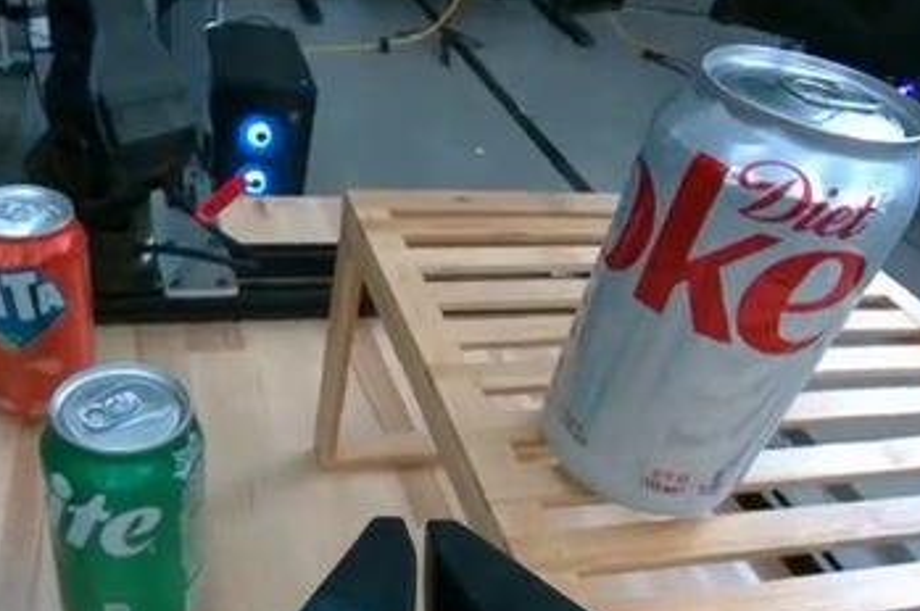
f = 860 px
How long is the silver Diet Coke can from one end to the other (cm)? Number only.
12.5
14 centimetres: is the silver Diet Coke can wider than that? (yes/no)
no
In this picture, how far from the camera is the silver Diet Coke can (cm)? Number only.
19.7
